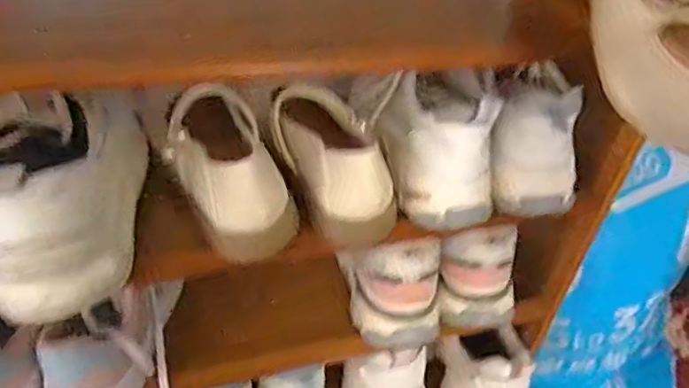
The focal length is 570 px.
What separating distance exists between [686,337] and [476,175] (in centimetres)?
84.1

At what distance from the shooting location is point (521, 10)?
1.881ft

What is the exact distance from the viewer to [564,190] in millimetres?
490

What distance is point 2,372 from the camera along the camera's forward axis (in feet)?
1.58

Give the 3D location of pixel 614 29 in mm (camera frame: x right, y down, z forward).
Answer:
(151, -92, 321)

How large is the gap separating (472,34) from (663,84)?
0.942 ft

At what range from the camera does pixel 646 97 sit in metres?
0.31

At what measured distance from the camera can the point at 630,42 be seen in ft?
1.02

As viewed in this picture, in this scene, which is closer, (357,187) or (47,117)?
(47,117)

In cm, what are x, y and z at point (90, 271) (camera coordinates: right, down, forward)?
(-16.3, 5.0, 36.8)

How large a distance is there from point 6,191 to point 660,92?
14.03 inches

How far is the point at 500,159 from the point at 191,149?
25.6cm

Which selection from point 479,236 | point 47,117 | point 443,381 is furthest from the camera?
point 443,381

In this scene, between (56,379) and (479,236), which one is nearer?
(56,379)

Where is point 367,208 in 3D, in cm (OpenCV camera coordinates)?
(1.8, 1.1, 44.2)

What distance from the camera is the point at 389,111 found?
1.652 ft

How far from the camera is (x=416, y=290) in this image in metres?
0.57

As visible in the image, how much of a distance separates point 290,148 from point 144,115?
0.508 feet

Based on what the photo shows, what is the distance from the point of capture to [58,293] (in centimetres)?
36.1

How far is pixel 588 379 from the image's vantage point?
784 millimetres

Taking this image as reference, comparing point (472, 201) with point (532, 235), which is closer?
point (472, 201)

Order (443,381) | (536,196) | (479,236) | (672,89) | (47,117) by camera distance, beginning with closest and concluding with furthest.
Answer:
(672,89)
(47,117)
(536,196)
(479,236)
(443,381)

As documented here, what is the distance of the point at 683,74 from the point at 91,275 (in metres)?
0.36
